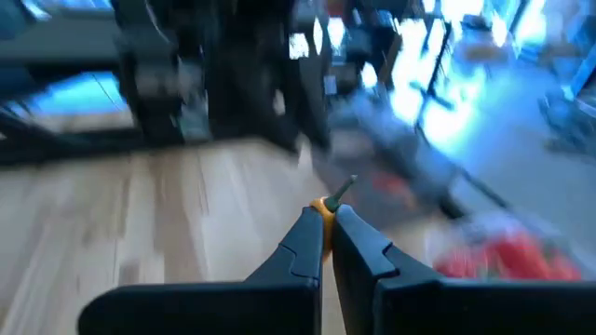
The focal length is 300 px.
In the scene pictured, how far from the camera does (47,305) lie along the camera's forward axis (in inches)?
11.03

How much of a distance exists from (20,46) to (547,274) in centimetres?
97.9

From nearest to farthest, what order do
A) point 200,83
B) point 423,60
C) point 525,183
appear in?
point 200,83, point 525,183, point 423,60

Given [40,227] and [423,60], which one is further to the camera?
[423,60]

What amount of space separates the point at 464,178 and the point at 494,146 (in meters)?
0.646

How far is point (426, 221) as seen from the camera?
410 millimetres

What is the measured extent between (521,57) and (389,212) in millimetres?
4537

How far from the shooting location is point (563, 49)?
350.8 centimetres

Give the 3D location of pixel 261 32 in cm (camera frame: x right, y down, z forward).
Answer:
(-3.0, -9.6, 21.1)

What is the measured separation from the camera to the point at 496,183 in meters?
1.986

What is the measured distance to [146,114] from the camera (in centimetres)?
20.8

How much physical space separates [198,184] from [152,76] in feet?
0.878

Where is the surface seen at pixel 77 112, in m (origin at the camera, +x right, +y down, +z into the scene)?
(-0.429, -0.107, 0.568)

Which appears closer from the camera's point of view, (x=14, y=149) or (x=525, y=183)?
(x=14, y=149)

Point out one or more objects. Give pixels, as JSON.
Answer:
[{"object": "green stem", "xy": [345, 189]}]

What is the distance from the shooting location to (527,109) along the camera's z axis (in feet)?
10.109

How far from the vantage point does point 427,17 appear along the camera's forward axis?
8.823ft

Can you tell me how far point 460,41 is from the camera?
142.33 inches
